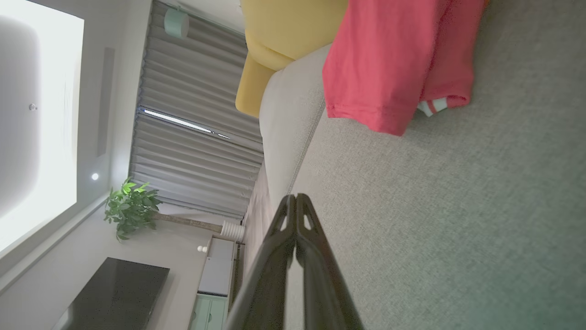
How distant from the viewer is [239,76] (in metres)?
3.306

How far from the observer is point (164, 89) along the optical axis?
3241mm

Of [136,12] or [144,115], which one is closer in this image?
[136,12]

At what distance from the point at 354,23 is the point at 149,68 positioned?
387.4cm

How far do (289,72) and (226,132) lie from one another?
2730mm

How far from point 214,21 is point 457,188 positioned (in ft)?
12.016

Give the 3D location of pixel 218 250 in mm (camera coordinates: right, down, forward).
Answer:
(-983, 882, 2936)

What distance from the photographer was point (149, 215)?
3231mm

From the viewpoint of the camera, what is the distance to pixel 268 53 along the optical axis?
1.508m

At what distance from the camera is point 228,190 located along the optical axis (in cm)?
403.7

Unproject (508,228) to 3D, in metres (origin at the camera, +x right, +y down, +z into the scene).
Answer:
(0.105, 0.022, 0.107)

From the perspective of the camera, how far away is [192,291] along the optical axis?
8.710 feet

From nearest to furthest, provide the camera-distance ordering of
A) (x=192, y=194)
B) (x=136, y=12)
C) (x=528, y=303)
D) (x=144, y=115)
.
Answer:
1. (x=528, y=303)
2. (x=136, y=12)
3. (x=144, y=115)
4. (x=192, y=194)

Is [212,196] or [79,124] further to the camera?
[212,196]

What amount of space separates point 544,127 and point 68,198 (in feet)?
13.405

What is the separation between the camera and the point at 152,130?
3448 millimetres

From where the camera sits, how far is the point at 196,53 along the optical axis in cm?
311.1
